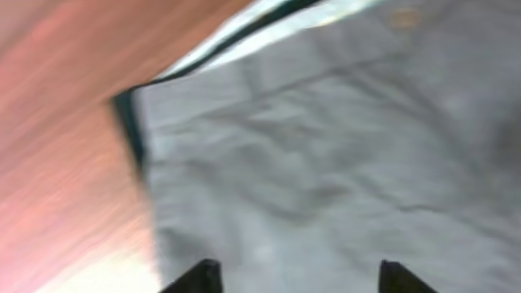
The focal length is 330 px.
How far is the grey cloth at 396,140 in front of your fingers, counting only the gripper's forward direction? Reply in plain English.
Roughly 13.7 cm ahead of the tips.
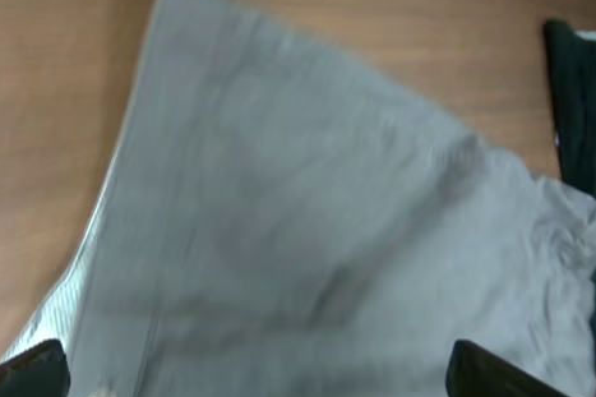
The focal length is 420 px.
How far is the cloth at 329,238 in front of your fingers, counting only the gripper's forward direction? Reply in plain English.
Roughly 18.1 cm ahead of the tips.
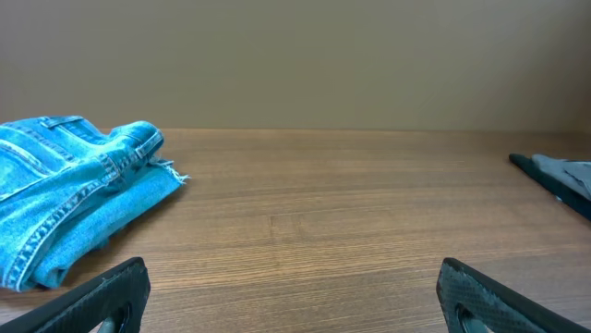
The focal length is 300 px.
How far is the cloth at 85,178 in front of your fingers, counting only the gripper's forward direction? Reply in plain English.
Roughly 20.8 cm ahead of the tips.
